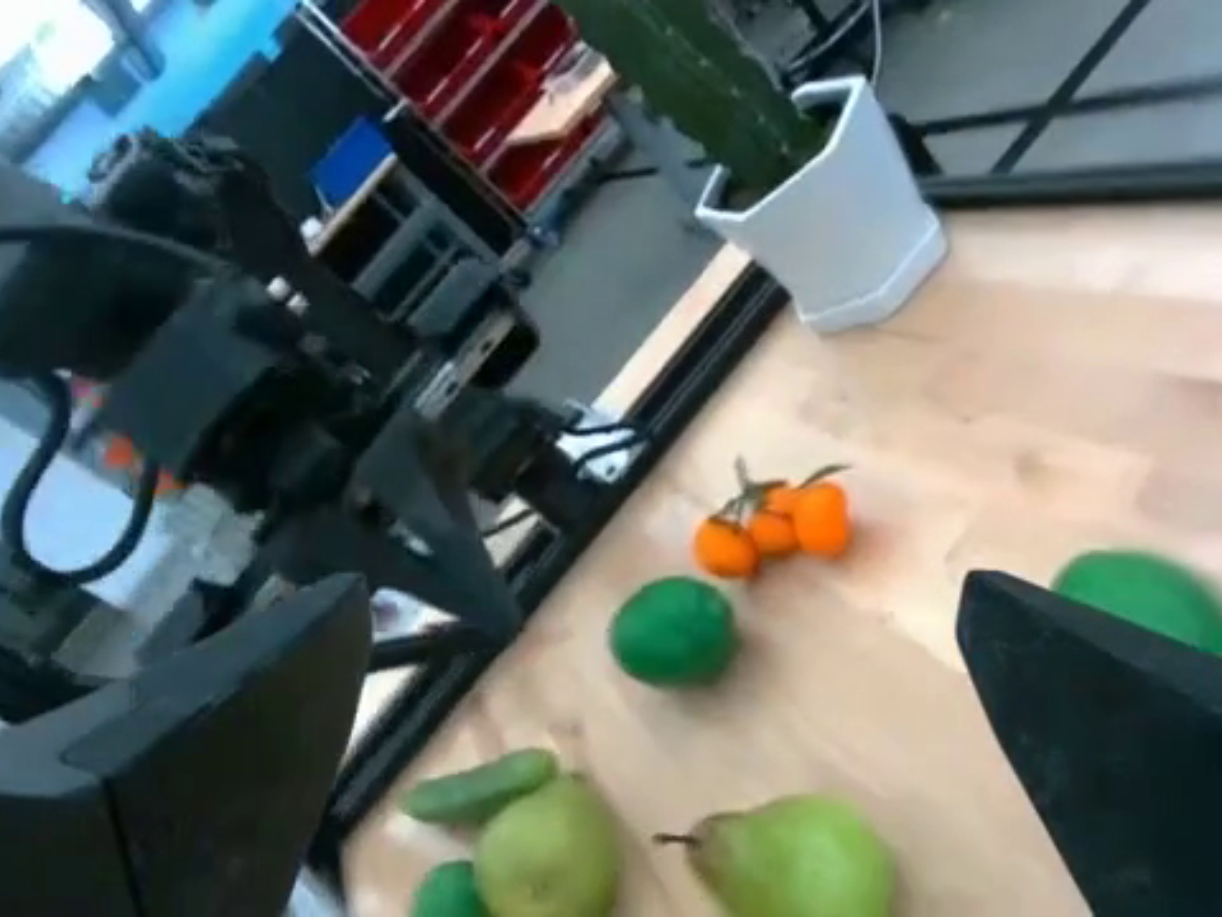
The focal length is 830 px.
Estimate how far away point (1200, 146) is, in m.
1.64
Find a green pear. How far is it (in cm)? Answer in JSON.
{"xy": [543, 854], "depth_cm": 44.3}
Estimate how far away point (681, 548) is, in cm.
62.2
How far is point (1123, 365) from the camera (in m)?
0.44
